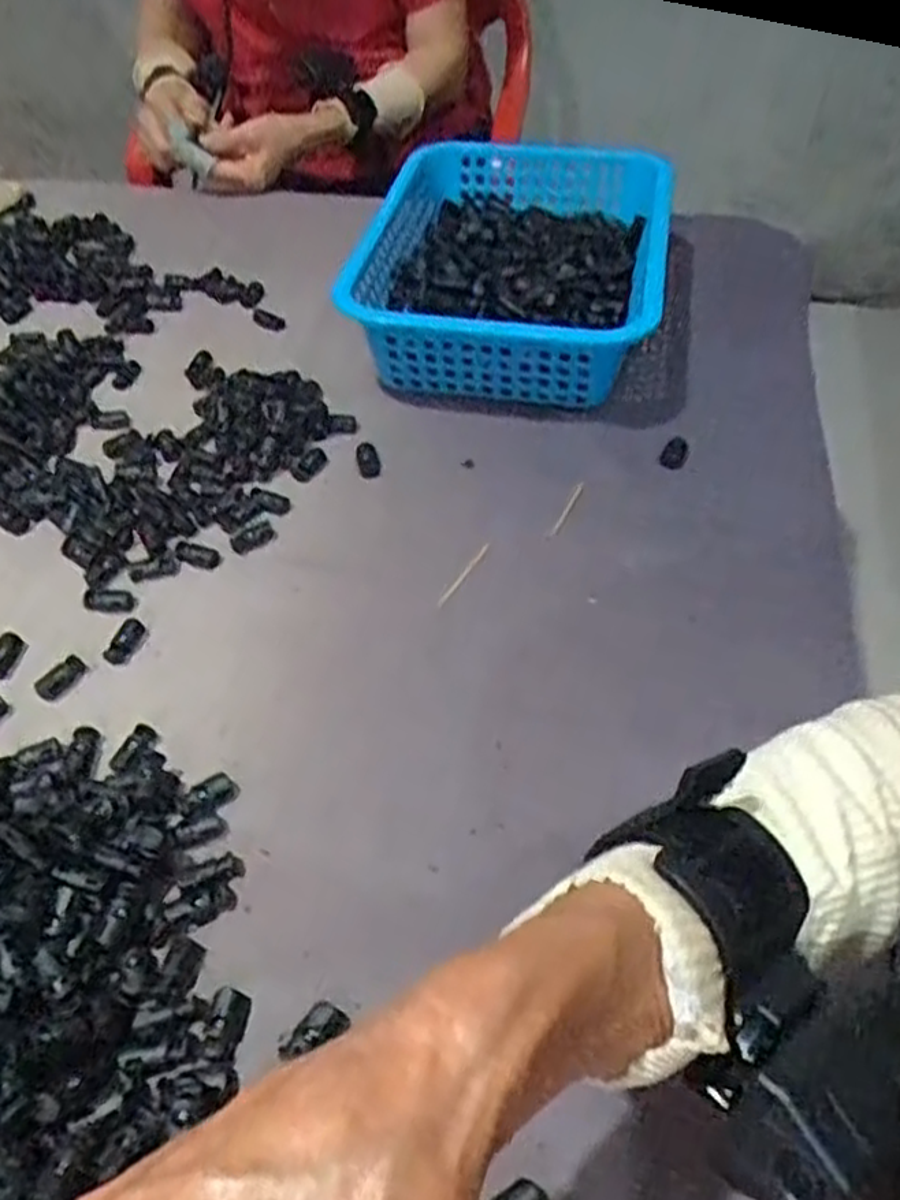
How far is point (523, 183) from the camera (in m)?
0.68
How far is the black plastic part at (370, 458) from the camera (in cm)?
62.8
